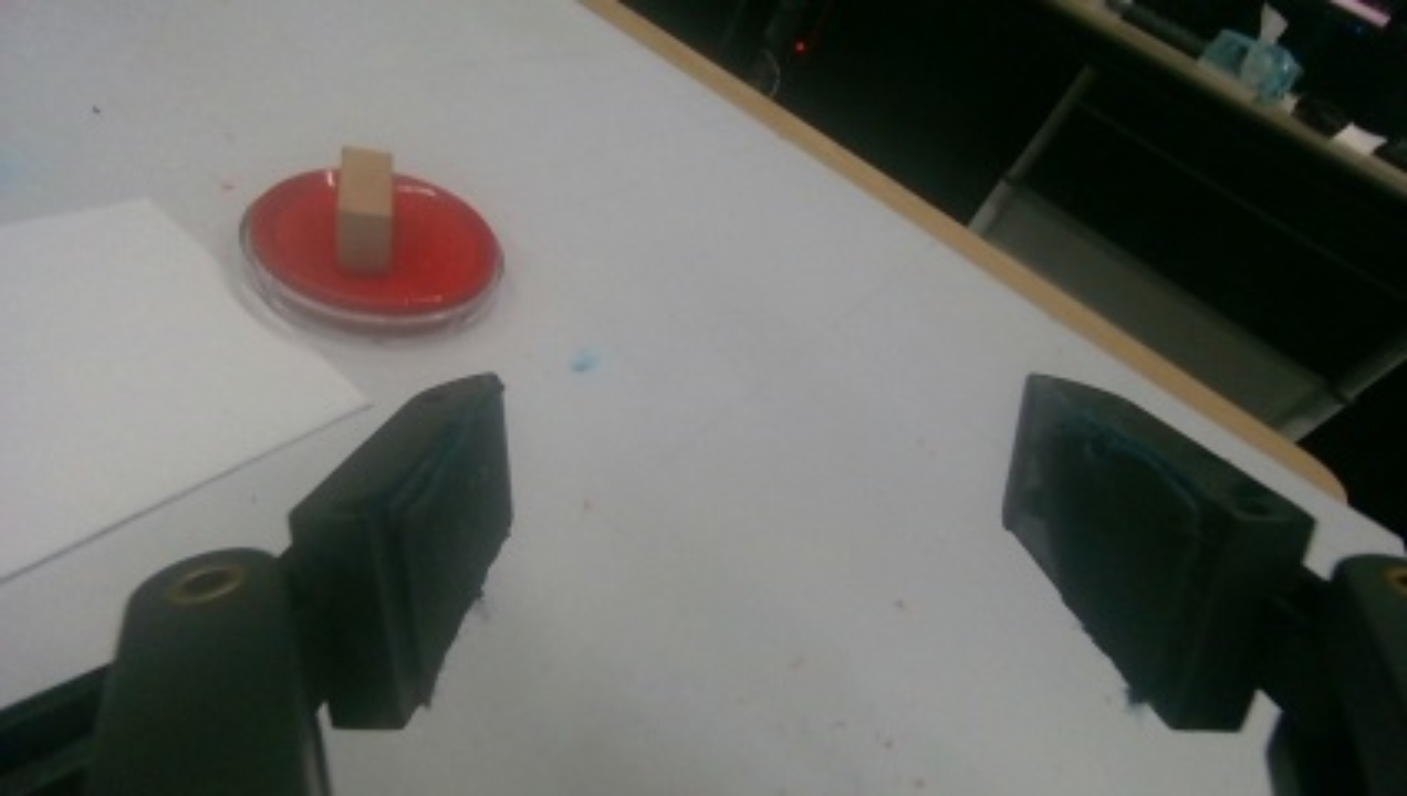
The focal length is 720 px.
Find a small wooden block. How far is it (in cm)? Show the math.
Position in the image: (366, 207)
Opposite edges: (365, 150), (365, 273)
Span in the image = 273 - 150 = 123 px
Physical span ~ 3.9 cm
Distance = focal length * physical span / span in the image = 720 * 3.9 / 123 = 22.8 cm
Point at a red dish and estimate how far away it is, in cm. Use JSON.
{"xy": [446, 253], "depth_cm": 24.2}
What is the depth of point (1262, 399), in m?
1.423
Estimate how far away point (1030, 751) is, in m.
0.204
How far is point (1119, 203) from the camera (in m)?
1.440
